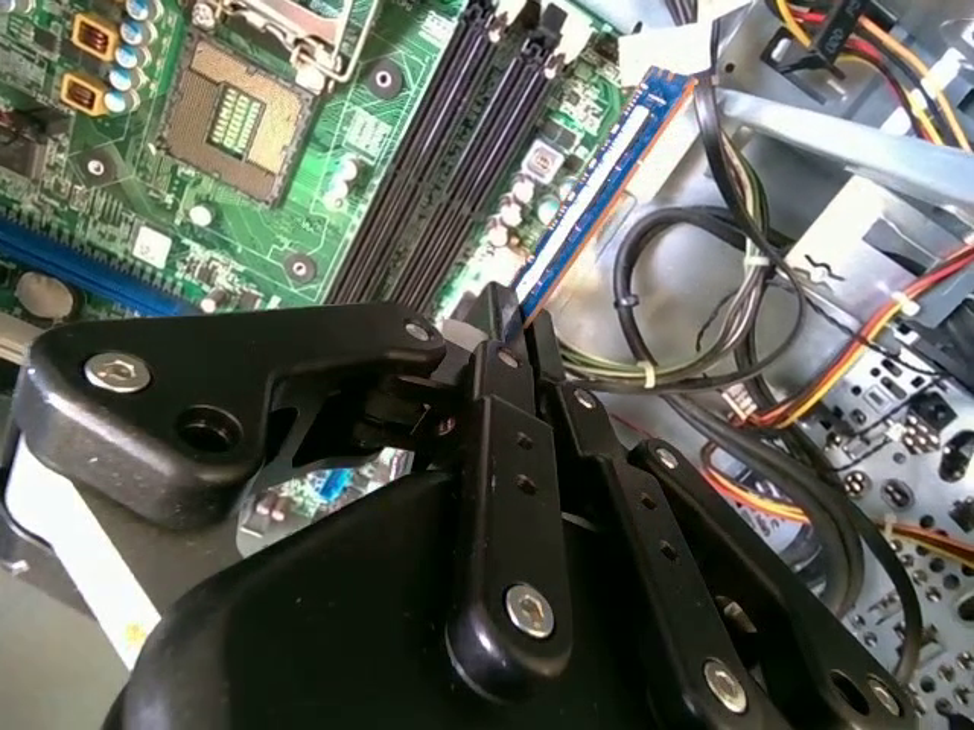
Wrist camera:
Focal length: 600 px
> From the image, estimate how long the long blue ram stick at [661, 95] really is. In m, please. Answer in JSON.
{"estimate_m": 0.06}
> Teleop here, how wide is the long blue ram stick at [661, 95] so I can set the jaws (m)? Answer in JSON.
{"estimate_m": 0.01}
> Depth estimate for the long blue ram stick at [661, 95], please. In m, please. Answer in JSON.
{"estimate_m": 0.14}
